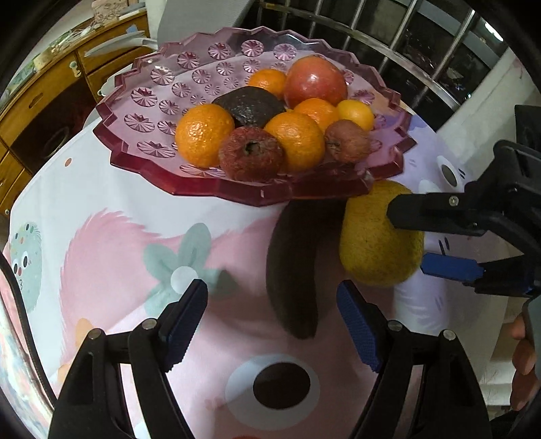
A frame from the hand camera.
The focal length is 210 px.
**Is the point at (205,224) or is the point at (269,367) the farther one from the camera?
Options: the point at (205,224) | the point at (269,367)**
the point at (205,224)

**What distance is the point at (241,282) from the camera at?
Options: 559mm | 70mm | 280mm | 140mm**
140mm

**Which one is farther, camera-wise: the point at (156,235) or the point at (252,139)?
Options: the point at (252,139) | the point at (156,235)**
the point at (156,235)

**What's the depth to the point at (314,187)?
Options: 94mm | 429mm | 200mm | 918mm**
94mm

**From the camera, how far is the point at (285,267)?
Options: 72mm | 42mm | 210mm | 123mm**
123mm

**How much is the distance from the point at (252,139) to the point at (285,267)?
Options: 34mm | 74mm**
74mm

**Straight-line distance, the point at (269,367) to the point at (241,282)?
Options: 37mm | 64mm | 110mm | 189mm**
64mm

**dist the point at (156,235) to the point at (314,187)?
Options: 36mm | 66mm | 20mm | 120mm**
120mm

